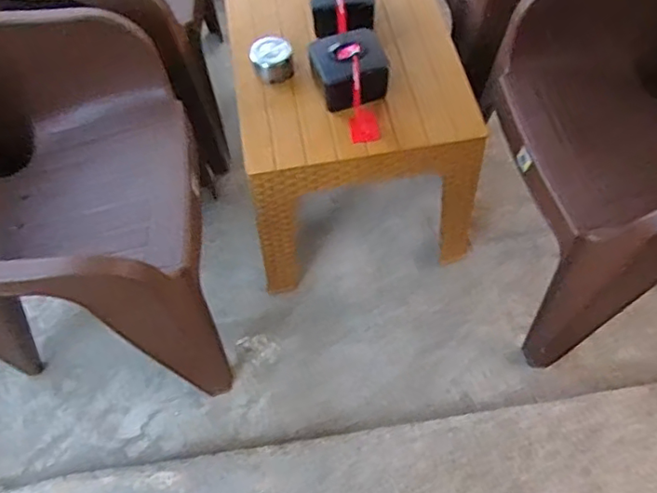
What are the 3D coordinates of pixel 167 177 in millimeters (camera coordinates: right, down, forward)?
(-361, -155, 1271)

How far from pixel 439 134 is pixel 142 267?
56.5 cm

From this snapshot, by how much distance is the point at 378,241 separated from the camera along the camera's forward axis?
1477mm

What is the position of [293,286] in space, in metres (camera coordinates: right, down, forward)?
(-0.084, 0.095, 1.362)

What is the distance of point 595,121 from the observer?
3.862 ft

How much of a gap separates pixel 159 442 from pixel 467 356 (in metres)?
0.698

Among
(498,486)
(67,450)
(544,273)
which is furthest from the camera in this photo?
(544,273)

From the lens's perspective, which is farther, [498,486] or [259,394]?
[259,394]

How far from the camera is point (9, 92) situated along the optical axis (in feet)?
3.720

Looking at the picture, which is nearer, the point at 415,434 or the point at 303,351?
the point at 415,434

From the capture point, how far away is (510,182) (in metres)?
1.345

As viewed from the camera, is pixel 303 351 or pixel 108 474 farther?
pixel 303 351

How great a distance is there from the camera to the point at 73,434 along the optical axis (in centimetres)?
123.0

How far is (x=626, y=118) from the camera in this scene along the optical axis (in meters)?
1.157

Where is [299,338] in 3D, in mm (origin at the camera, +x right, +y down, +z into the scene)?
(-68, 212, 1315)

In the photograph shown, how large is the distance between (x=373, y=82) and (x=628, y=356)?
0.846 metres

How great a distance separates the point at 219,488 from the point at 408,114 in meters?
0.803

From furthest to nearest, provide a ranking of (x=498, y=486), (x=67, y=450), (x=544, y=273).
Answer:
(x=544, y=273), (x=67, y=450), (x=498, y=486)

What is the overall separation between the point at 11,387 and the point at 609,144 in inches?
54.17

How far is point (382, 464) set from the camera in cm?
111.7

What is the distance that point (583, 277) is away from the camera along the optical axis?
107.1 cm

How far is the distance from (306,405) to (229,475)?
0.723ft

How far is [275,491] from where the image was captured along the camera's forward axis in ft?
3.562
